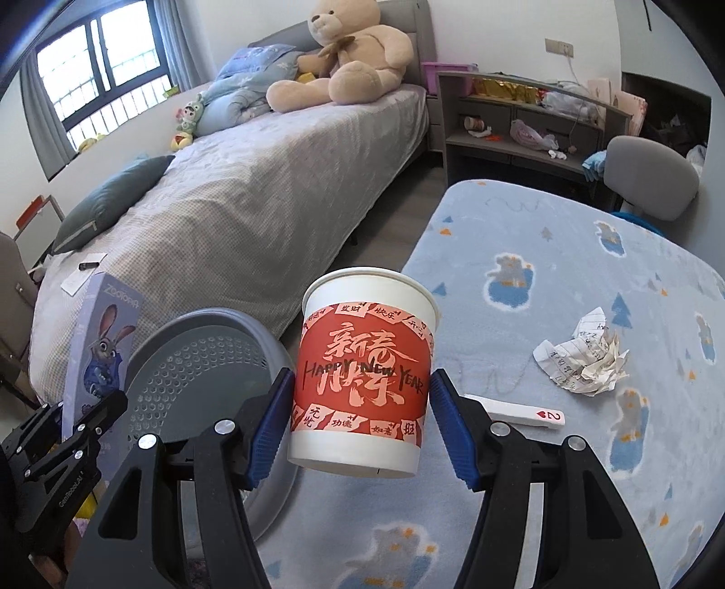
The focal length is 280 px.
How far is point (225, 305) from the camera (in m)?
0.554
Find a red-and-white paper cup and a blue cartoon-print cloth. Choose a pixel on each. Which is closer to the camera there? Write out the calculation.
Red-and-white paper cup: pixel (371, 321), depth ≈ 10.7 cm
Blue cartoon-print cloth: pixel (514, 264), depth ≈ 28.4 cm
Comparison: 10.7 < 28.4
Closer: red-and-white paper cup
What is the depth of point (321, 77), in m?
1.089
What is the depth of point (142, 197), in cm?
61.0
